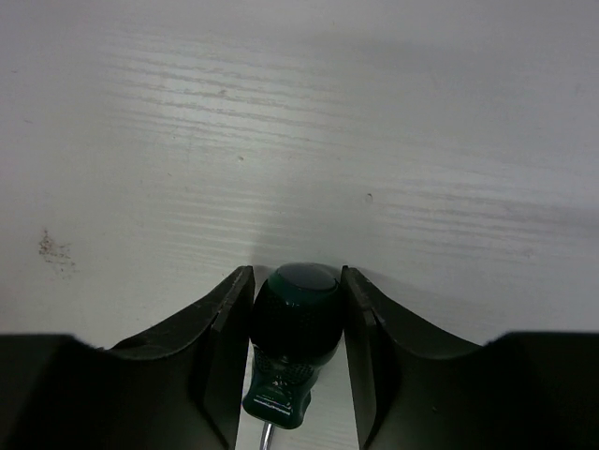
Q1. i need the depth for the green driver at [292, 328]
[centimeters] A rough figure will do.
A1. 12 centimeters

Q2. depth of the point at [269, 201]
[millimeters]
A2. 149 millimeters

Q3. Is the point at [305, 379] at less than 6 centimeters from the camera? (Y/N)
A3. N

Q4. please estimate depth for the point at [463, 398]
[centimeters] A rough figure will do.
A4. 4 centimeters

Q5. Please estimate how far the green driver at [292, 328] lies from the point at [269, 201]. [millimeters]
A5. 52 millimeters

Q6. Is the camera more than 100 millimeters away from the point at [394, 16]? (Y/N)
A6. Y

